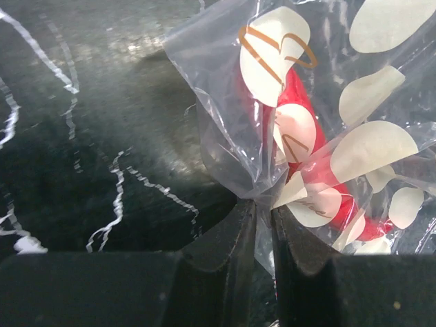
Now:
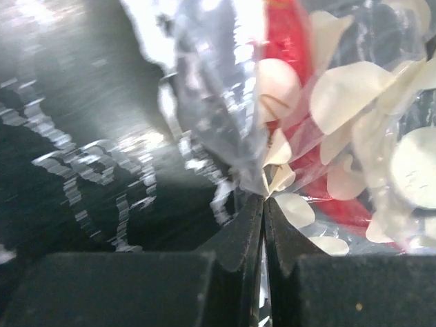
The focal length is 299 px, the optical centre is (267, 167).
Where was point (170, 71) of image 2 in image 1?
[329, 9]
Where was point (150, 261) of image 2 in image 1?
on the gripper
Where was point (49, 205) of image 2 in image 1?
moved
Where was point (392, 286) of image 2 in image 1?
on the gripper
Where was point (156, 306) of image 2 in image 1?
on the gripper
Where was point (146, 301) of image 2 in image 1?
on the gripper
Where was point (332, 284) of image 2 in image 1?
on the gripper
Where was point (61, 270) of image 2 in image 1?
on the gripper
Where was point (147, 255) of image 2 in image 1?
on the gripper
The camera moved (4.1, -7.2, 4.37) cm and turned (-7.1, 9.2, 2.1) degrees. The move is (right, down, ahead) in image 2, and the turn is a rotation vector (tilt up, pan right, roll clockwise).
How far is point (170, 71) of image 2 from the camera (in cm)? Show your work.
In image 1: (329, 9)
Lens distortion: small
Without the rotation = (329, 9) rotated by (7.1, -9.2, -2.1) degrees = (276, -40)
Shift in y = -40 - 71 = -111 px
Pixels from centre = -40 - 167 = -207 px
Depth = (focal length * move down - pixels from centre * move ahead) / shift = (299 * (-7.2) - (-207) * 4.37) / (-111) = (-2152.8 - (-904.59)) / (-111) = -1248.21 / (-111) = 11.2 cm
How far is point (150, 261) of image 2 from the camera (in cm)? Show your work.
In image 1: it moves with the camera, so can't triangulate
Depth ≈ 3.3 cm
